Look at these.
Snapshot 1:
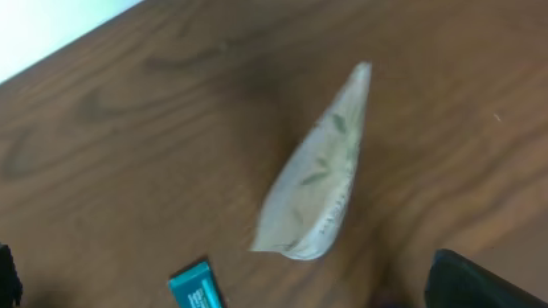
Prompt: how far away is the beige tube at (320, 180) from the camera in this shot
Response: The camera is 17.1 centimetres from the beige tube at (320, 180).

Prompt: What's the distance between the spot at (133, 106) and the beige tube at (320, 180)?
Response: Just about 26.4 centimetres.

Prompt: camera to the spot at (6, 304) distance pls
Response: The camera is 9.0 centimetres from the spot at (6, 304).

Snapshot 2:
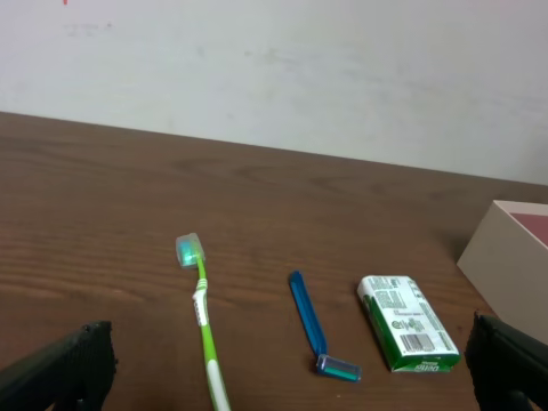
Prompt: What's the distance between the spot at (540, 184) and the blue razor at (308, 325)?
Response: 67.0 centimetres or so.

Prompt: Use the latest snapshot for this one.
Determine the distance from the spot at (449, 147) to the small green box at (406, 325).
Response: About 45.9 centimetres.

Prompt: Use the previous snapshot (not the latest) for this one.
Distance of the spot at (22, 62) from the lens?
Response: Around 38.3 centimetres.

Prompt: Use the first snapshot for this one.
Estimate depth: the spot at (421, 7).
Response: It's 40.0 centimetres away.

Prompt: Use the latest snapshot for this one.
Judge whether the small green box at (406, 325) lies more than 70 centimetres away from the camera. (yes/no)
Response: no

